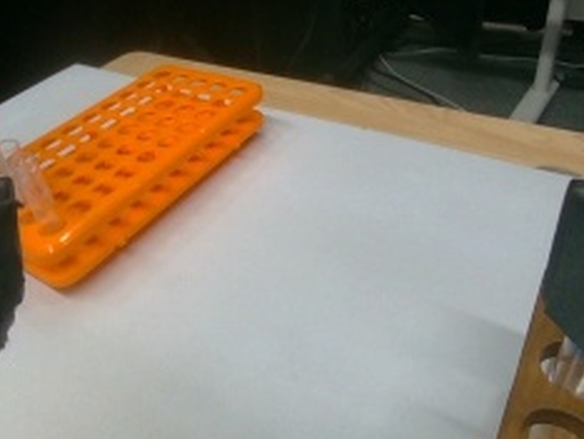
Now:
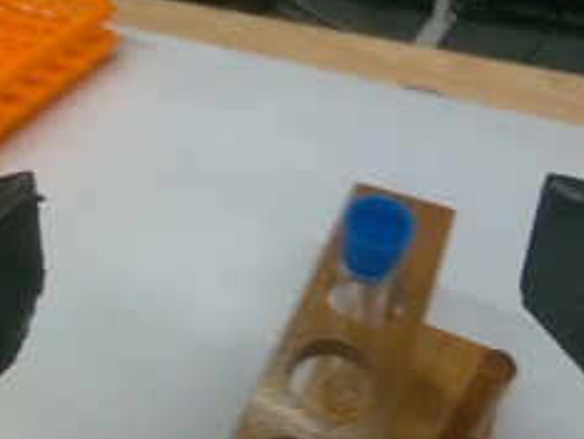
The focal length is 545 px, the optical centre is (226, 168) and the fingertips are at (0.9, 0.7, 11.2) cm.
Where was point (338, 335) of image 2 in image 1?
[558, 405]
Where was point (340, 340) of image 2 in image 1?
[560, 410]
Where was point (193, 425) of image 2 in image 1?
out of view
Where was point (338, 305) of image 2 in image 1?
[552, 375]
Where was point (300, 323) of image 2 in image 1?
[520, 391]
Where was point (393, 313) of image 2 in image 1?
out of view
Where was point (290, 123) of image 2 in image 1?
[438, 203]
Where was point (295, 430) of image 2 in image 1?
out of view
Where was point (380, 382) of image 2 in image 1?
out of view
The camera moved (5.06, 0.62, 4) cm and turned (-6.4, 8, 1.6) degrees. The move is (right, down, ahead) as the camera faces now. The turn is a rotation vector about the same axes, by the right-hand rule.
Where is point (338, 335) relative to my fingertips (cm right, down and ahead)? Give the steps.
In image 1: (558, 405)
Lens distortion: small
With the camera's turn undone = (558, 405) rotated by (6.4, -8, -1.6) degrees = (456, 315)
Shift in x = 456 − 338 = 118 px
Pixels from centre = 456 − 226 = 230 px
Depth = (focal length × move right − pixels from centre × move ahead) ÷ shift = (545 × 5.06 − 230 × 4) ÷ 118 = (2757.7 − 920) ÷ 118 = 1837.7 ÷ 118 = 15.6 cm
Right of the camera = (x − centre x) × depth ÷ focal length = (338 − 226) × 15.6 ÷ 545 = 3.2 cm
Down from the camera = (y − centre y) × depth ÷ focal length = (335 − 168) × 15.6 ÷ 545 = 4.8 cm
From the fingertips = (right, down, depth) − fingertips = (3.2, 4.8, 15.6) − (0.9, 0.7, 11.2) = (2.3, 4.1, 4.4) cm
Between the fingers? no
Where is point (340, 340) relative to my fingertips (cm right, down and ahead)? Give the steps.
In image 1: (560, 410)
Lens distortion: small
With the camera's turn undone = (560, 410) rotated by (6.4, -8, -1.6) degrees = (458, 319)
Shift in x = 458 − 340 = 118 px
Pixels from centre = 458 − 226 = 232 px
Depth = (focal length × move right − pixels from centre × move ahead) ÷ shift = (545 × 5.06 − 232 × 4) ÷ 118 = (2757.7 − 928) ÷ 118 = 1829.7 ÷ 118 = 15.5 cm
Right of the camera = (x − centre x) × depth ÷ focal length = (340 − 226) × 15.5 ÷ 545 = 3.2 cm
Down from the camera = (y − centre y) × depth ÷ focal length = (340 − 168) × 15.5 ÷ 545 = 4.9 cm
From the fingertips = (right, down, depth) − fingertips = (3.2, 4.9, 15.5) − (0.9, 0.7, 11.2) = (2.3, 4.2, 4.3) cm
Between the fingers? no
